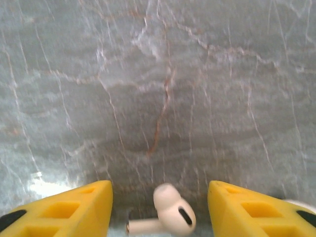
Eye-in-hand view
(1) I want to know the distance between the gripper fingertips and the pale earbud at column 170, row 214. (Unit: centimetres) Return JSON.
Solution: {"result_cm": 1.3}
